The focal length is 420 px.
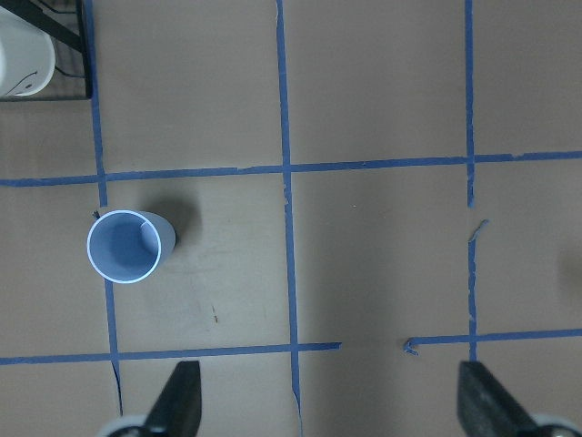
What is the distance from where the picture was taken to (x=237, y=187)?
544 millimetres

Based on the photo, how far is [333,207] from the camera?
1.795 ft

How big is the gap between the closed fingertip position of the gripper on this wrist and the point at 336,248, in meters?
0.39

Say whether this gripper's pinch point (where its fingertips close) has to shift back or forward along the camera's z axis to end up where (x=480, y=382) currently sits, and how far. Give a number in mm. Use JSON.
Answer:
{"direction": "back", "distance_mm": 31}

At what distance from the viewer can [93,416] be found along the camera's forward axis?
56.2 centimetres

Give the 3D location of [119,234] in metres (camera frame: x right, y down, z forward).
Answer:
(-0.209, 0.017, 0.507)

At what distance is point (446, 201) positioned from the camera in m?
0.55

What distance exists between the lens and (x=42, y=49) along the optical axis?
1.444 ft

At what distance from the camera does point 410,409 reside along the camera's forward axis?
0.57 meters

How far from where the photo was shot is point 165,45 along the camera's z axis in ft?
1.74

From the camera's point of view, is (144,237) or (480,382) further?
(144,237)

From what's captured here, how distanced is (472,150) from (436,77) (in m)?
0.10

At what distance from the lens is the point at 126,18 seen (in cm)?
52.6

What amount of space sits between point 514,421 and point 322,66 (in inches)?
19.35

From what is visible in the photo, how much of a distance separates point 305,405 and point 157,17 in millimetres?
535

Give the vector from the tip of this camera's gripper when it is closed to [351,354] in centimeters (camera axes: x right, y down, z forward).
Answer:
(6.5, 12.1, 40.0)

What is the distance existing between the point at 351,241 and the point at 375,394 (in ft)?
0.68

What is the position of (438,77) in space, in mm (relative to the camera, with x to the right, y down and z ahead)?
(185, -181, 537)

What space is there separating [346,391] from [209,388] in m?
0.18

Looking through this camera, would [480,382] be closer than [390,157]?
Yes

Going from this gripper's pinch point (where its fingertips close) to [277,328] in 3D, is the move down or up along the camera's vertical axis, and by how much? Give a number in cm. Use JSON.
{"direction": "down", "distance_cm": 8.5}

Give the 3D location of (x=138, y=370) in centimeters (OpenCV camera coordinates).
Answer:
(-20.5, 20.0, 55.9)

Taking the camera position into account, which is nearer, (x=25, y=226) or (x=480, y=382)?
(x=480, y=382)

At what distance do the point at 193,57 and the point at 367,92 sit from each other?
22.5cm

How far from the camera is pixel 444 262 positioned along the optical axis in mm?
553
